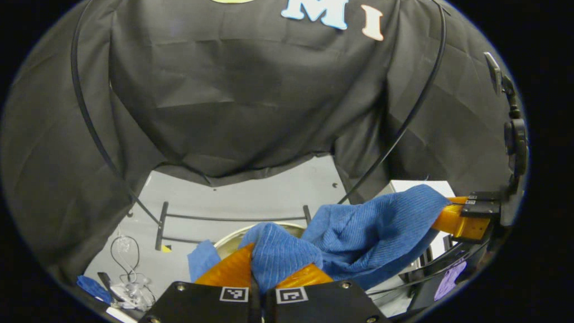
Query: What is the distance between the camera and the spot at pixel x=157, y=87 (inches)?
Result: 25.5 in.
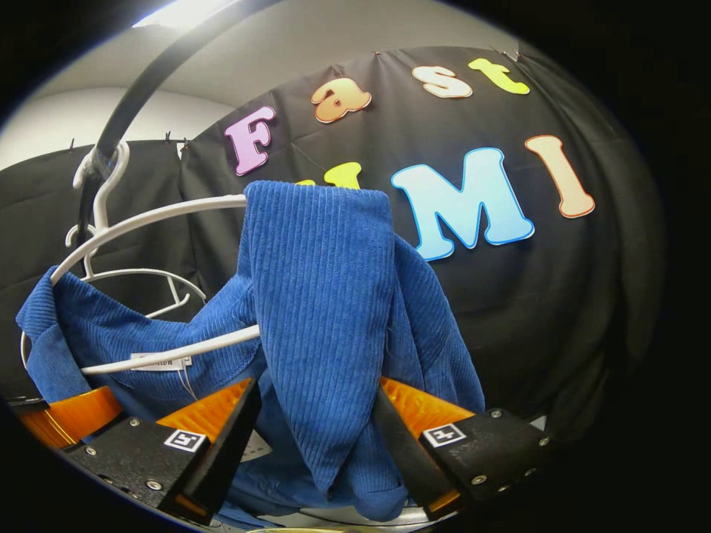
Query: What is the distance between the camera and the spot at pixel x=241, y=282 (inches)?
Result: 6.1 in.
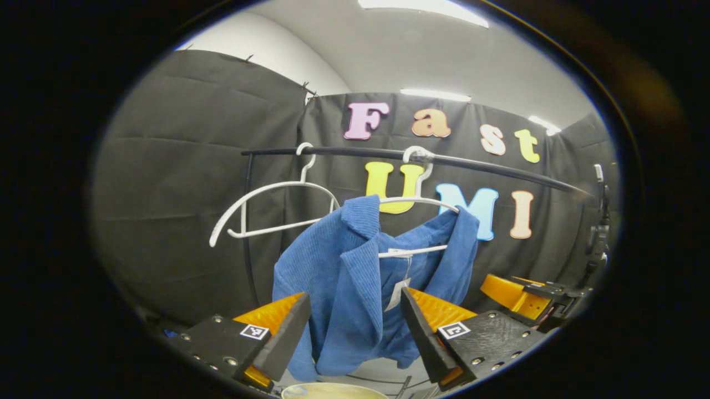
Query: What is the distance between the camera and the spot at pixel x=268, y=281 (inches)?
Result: 40.1 in.
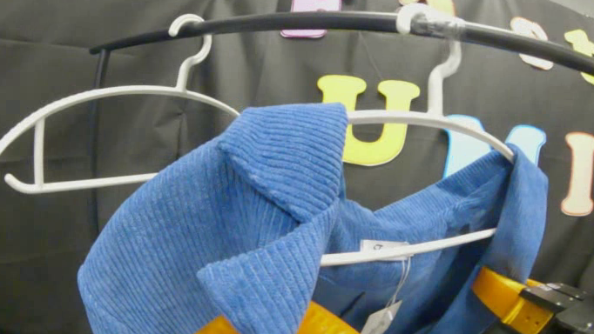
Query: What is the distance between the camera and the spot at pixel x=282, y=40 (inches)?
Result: 40.2 in.
